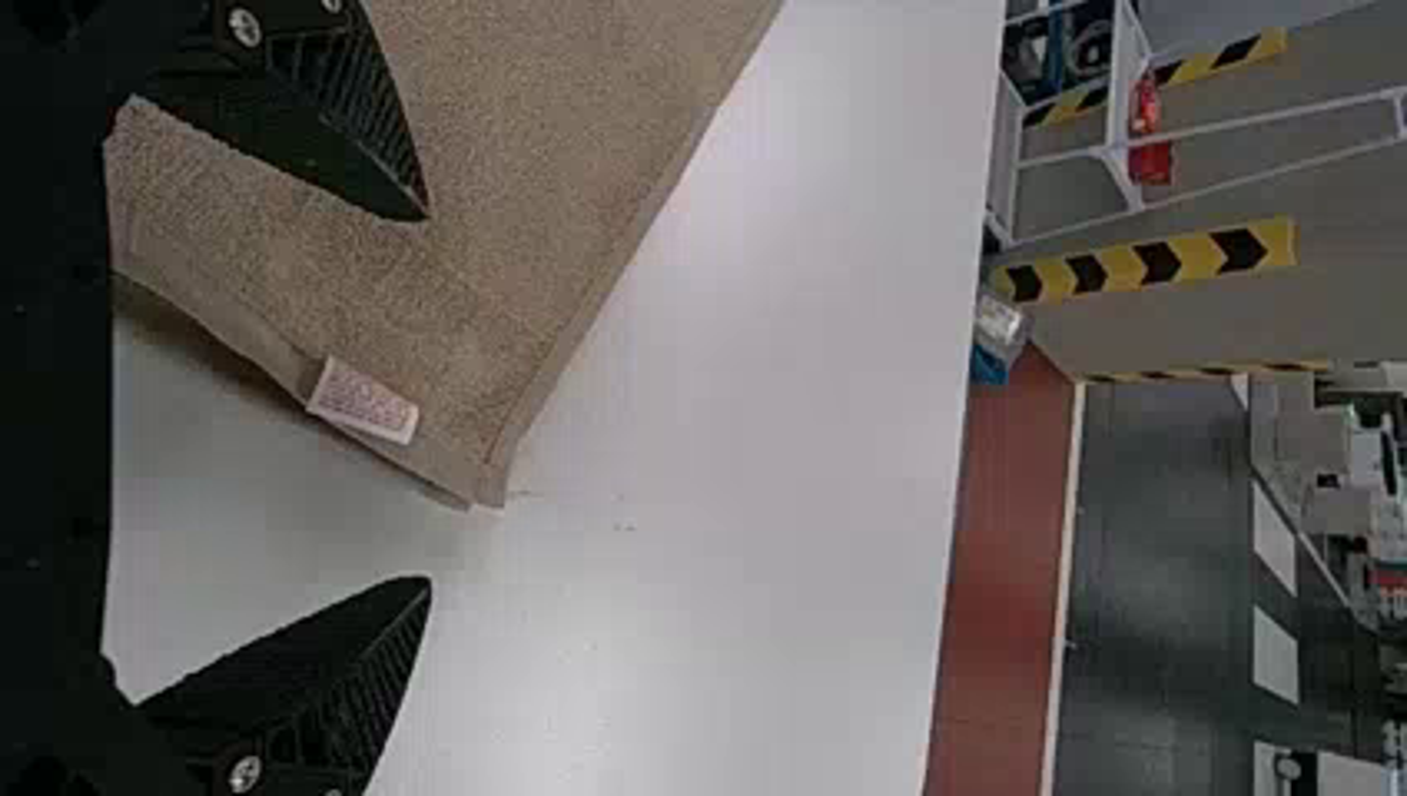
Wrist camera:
Give me the depth of the small tag at x=353, y=402. A rough figure will do. Write numbers in words.
Twenty centimetres
